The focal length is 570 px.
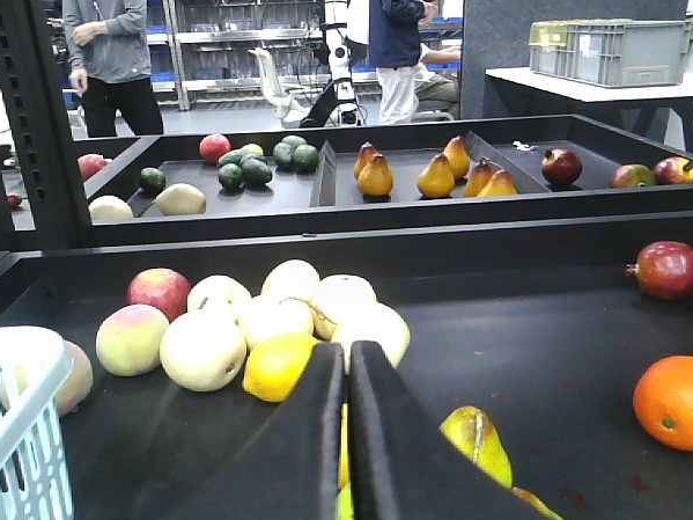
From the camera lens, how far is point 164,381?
0.629 meters

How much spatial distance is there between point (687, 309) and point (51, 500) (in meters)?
0.707

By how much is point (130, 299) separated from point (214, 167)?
82.3 centimetres

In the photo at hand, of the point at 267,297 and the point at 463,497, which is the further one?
the point at 267,297

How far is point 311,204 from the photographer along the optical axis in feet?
3.542

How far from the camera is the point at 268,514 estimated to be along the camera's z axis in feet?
0.202

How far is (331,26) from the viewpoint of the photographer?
2195 mm

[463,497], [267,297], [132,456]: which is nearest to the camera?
[463,497]

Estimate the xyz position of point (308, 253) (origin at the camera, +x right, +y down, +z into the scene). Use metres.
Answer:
(-0.055, -0.010, 0.810)

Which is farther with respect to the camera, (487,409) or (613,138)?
(613,138)

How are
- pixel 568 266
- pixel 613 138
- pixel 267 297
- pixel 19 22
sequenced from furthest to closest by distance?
pixel 613 138 > pixel 568 266 > pixel 19 22 > pixel 267 297

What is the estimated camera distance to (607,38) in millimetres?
2012

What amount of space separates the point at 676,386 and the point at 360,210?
1.716ft

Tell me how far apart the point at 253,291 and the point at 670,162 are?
790mm

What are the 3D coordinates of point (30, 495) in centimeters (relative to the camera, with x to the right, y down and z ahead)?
(-20.2, 15.0, 37.3)

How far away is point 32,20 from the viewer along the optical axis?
73.3cm

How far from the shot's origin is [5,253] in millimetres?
816

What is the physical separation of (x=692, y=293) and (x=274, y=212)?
584mm

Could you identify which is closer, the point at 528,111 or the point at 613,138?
the point at 613,138

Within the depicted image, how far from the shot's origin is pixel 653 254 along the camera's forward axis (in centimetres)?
73.0

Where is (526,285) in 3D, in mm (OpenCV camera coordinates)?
(250, 35, 798)

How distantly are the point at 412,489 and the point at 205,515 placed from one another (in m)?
0.023

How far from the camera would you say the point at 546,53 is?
2467 mm
